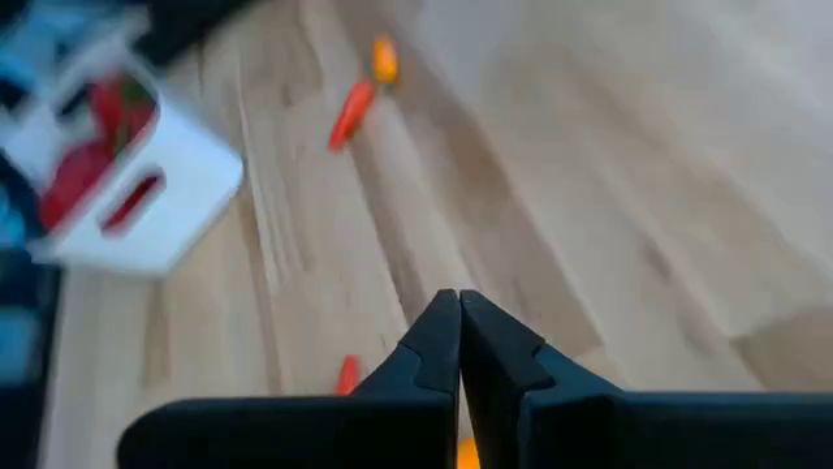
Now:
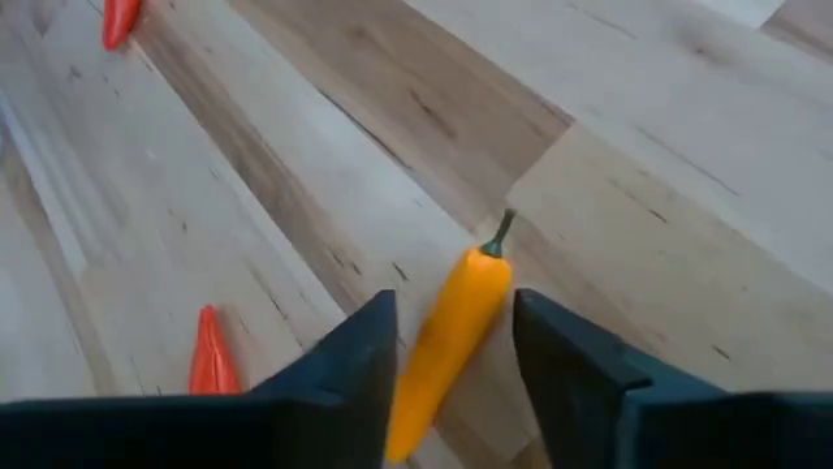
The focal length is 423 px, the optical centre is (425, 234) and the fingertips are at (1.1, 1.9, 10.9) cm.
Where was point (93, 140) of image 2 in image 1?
[303, 207]
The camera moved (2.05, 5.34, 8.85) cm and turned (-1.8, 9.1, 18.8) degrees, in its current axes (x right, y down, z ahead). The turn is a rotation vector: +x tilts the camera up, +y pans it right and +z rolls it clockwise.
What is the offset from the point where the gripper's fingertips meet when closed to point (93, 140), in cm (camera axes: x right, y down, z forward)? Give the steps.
Same point in image 1: (303, 207)
Lens distortion: small
With the camera's turn undone = (303, 207) rotated by (1.8, -9.1, -18.8) degrees = (222, 247)
Shift in x = 222 - 93 = 129 px
Pixels from centre = 222 - 425 = -203 px
Depth = (focal length · move right - pixels from centre · move ahead) / shift = (423 · 2.05 - (-203) · 8.85) / 129 = (867.15 - (-1796.55)) / 129 = 2663.7 / 129 = 20.6 cm
Right of the camera ≈ -16.4 cm
Down from the camera ≈ -4.7 cm
From the fingertips = (right, down, depth) - fingertips = (-16.4, -4.7, 20.6) - (1.1, 1.9, 10.9) = (-17.5, -6.6, 9.7) cm
Would closing now pinch that exact spot? no
